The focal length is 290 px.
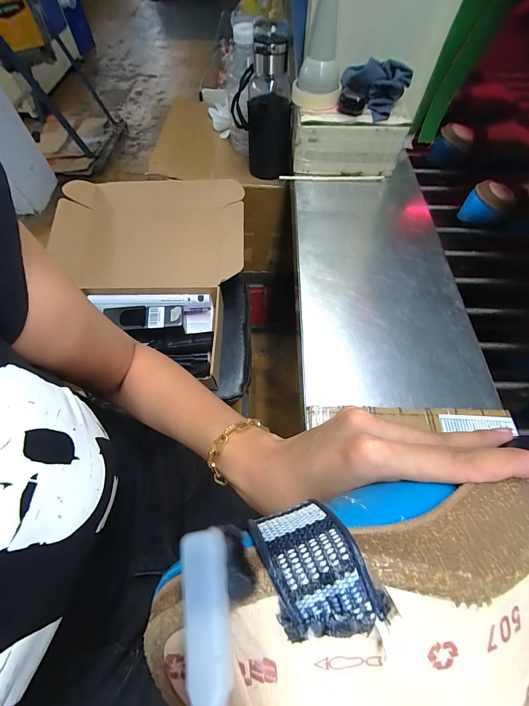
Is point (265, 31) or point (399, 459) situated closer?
point (399, 459)

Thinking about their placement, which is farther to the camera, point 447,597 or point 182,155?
point 182,155

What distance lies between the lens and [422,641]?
9.8cm

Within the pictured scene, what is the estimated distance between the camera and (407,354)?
382mm

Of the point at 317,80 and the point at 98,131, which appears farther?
the point at 98,131

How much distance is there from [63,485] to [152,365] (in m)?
0.142

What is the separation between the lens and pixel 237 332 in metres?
0.648

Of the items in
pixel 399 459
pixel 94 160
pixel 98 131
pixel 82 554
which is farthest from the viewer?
pixel 98 131

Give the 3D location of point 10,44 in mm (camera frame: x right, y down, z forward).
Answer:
(-1324, -1604, 1519)

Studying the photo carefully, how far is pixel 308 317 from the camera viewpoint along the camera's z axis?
40.8 cm

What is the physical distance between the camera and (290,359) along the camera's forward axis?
1.249 m

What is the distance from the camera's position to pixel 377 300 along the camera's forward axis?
0.420 meters

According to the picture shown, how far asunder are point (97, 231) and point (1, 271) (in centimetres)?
66.8

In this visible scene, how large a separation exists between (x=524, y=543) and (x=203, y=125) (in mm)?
1008

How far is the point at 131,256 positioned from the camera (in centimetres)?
74.4

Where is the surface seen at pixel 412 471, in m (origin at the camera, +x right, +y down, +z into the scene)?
(0.072, 0.057, 0.141)

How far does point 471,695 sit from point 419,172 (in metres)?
0.818

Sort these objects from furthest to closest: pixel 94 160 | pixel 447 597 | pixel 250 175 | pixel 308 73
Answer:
pixel 94 160
pixel 250 175
pixel 308 73
pixel 447 597

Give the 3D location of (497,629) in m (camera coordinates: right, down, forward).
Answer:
(0.082, 0.098, 0.103)

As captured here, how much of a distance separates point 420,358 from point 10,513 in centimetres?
41.0

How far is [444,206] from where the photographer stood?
59.7 centimetres

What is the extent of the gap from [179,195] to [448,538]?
0.781 meters

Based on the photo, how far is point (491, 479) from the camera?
0.135 m
